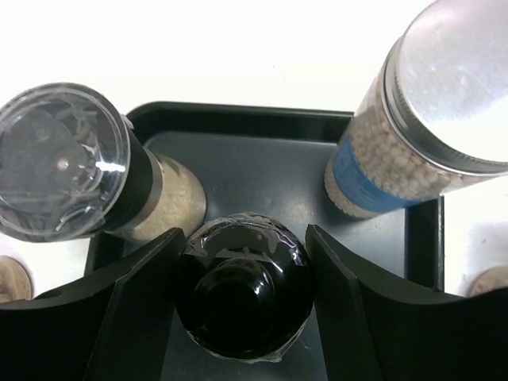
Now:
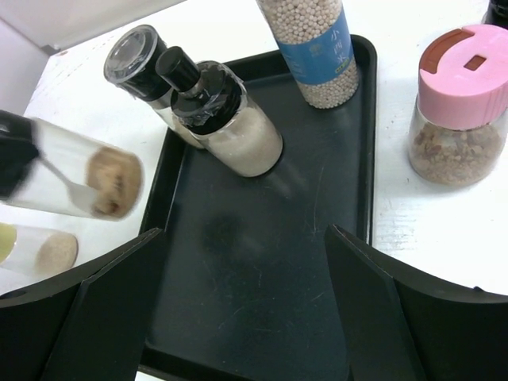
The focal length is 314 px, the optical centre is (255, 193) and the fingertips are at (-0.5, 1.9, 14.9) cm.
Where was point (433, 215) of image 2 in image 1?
out of view
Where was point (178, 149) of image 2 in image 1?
[110, 247]
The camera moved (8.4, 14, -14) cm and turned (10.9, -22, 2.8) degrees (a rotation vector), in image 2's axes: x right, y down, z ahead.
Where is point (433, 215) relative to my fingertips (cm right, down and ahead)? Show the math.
Same point in image 1: out of view, so can't triangulate
Depth ≈ 24.1 cm
Right of the camera ≈ 13.9 cm
Down from the camera ≈ 1.7 cm
Offset = (right, down, depth) - fingertips = (13.9, 1.7, 24.1) - (-0.5, 1.9, 14.9) = (14.4, -0.2, 9.2) cm
If I closed now, would that point be between the fingertips? no
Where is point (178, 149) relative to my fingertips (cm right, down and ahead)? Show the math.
Same point in image 1: (110, 247)
Lens distortion: small
With the camera's turn undone = (110, 247) rotated by (-10.9, 22, -2.8) degrees = (240, 308)
Parallax in y = 308 - 149 = 159 px
Pixels from centre = 308 - 193 = 115 px
Depth = (focal length * move down - pixels from centre * move ahead) / parallax = (314 * 14 - 115 * (-14)) / 159 = (4396 - (-1610)) / 159 = 6006 / 159 = 37.8 cm
Right of the camera = (x - centre x) * depth / focal length = (178 - 255) * 37.8 / 314 = -9.3 cm
Down from the camera = (y - centre y) * depth / focal length = (149 - 193) * 37.8 / 314 = -5.3 cm
Offset = (right, down, depth) - fingertips = (-9.3, -5.3, 37.8) - (-0.5, 1.9, 14.9) = (-8.8, -7.2, 22.9) cm
If I closed now, would that point be between the fingertips? no
